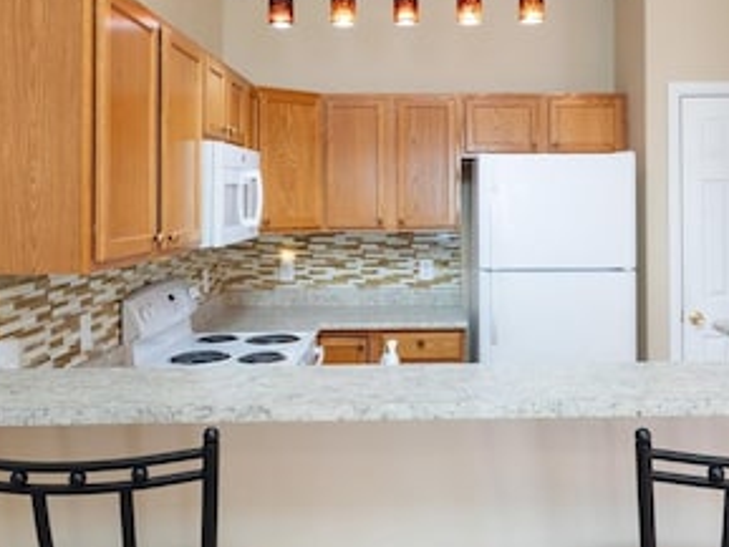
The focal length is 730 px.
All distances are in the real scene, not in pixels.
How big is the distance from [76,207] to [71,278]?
0.82 m

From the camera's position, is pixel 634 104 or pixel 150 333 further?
pixel 634 104

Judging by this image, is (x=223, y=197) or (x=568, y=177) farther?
(x=568, y=177)

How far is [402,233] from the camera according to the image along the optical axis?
14.5 feet

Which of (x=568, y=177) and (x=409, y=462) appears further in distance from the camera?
(x=568, y=177)

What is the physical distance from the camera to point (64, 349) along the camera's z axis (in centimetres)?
253

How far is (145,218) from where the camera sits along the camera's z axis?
2.17 metres

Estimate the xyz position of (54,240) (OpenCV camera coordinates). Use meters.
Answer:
(-0.75, -0.09, 1.84)

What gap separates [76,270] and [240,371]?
20.1 inches

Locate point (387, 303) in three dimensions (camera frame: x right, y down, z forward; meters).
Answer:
(0.15, 0.17, 4.54)

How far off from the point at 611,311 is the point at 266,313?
6.58ft

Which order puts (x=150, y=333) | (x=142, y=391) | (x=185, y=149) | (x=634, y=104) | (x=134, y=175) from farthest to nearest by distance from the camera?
(x=634, y=104)
(x=150, y=333)
(x=185, y=149)
(x=134, y=175)
(x=142, y=391)

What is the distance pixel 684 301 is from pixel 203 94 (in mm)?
2580

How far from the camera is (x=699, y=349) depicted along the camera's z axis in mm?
3713

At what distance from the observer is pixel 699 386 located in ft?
4.88

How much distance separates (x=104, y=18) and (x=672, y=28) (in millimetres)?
2912

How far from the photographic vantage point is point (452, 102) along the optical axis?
13.4 feet

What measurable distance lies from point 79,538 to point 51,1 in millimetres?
1279

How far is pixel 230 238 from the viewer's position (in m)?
3.03

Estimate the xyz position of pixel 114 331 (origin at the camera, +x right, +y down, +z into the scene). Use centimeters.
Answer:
(-97, 21, 298)

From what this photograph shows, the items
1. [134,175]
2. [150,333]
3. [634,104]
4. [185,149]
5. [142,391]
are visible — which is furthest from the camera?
[634,104]

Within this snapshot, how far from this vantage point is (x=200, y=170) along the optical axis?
8.99 ft

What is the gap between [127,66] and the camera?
2.00 metres
